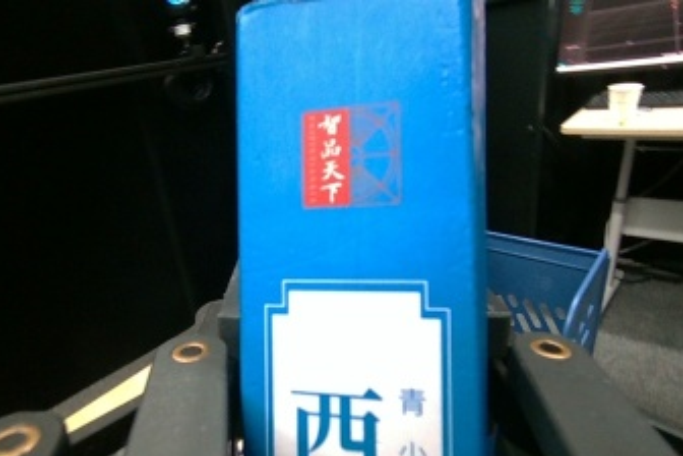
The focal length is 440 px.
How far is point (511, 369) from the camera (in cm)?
7.2
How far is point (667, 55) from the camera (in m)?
1.38
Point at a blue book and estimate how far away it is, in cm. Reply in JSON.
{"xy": [356, 253], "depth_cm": 6.8}
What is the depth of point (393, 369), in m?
0.07
